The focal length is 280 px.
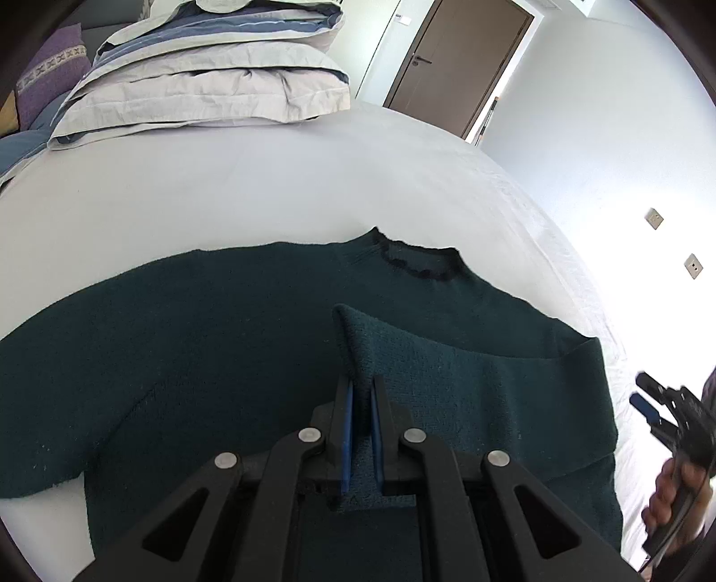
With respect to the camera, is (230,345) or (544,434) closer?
(230,345)

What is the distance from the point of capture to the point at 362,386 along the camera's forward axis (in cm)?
11.8

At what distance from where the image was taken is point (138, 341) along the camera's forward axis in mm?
128

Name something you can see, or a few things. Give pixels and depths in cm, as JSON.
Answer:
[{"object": "white bed", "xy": [269, 193], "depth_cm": 27.6}, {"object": "dark green sweater", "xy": [224, 340], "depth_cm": 15.1}]

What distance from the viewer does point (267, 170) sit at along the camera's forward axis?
0.306m

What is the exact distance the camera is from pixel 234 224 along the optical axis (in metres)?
0.229

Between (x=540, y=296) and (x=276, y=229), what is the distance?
1.193ft

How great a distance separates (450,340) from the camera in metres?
0.215

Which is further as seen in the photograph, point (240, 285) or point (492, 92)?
point (492, 92)

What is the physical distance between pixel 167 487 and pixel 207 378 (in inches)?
2.69

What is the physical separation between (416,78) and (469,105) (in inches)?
22.21

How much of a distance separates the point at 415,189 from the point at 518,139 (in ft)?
6.623

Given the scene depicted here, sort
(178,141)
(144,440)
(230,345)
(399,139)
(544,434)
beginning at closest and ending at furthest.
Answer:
(144,440) < (230,345) < (544,434) < (178,141) < (399,139)

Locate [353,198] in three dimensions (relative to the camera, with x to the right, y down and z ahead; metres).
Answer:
(-0.006, -0.133, 0.322)

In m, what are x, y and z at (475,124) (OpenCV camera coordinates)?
(1.134, -1.755, 2.048)

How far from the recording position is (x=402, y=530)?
0.116 m

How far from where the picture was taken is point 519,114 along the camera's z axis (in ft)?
5.057

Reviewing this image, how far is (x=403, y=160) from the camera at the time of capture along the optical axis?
0.484m
